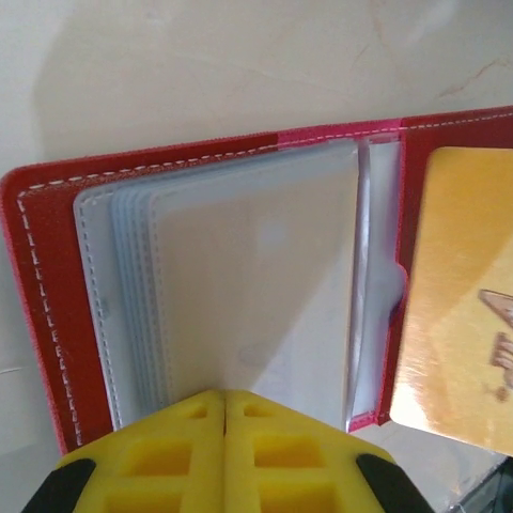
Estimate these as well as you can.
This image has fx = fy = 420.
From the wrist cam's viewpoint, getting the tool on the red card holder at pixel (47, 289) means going up.
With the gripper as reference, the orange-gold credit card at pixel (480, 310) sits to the right.
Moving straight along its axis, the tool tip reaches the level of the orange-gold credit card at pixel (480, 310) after 26 millimeters.
